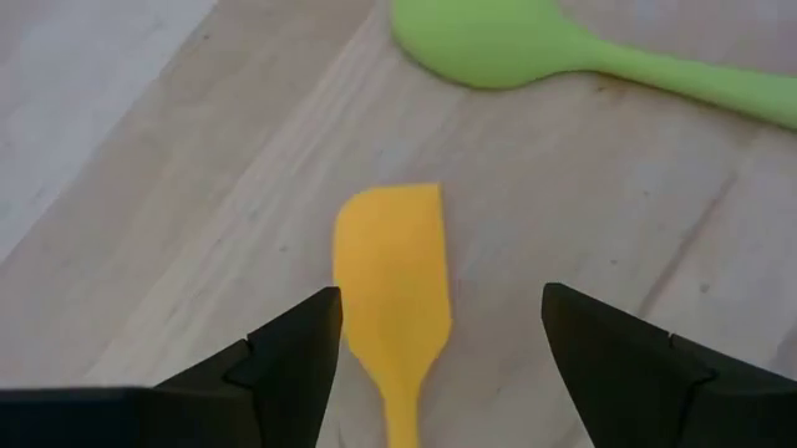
Does the yellow spatula at (392, 280) appear on the left or right relative to the tool tip?
Left.

Please estimate how far the yellow spatula at (392, 280) lies ahead of the gripper tips along its pointing axis.
About 0.025m.

